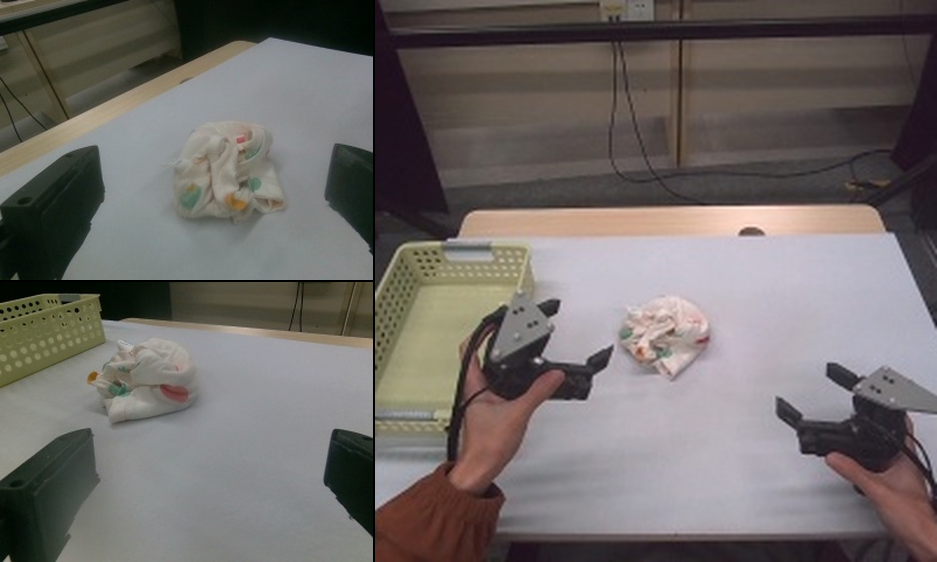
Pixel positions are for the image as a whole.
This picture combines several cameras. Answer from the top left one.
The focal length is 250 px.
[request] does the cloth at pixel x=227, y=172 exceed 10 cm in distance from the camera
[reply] Yes
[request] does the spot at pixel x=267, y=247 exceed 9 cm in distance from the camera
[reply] Yes
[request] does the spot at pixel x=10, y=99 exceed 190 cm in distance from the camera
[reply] No
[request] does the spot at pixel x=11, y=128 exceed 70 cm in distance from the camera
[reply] Yes
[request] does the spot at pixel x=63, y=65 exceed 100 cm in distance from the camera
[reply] Yes
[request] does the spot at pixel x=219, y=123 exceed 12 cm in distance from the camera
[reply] Yes
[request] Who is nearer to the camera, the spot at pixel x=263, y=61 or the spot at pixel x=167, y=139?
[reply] The spot at pixel x=167, y=139
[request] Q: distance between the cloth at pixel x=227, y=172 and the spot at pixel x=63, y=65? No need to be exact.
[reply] 139 cm
